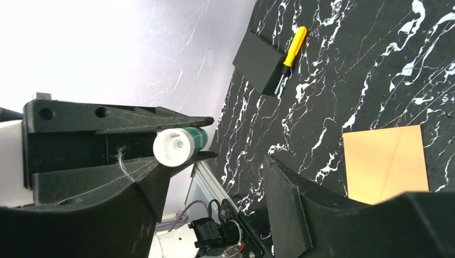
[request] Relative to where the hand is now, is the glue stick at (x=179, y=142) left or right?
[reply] Left.
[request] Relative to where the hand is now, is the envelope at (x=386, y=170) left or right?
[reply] Right.
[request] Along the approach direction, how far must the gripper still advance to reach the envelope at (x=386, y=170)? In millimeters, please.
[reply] 92mm.
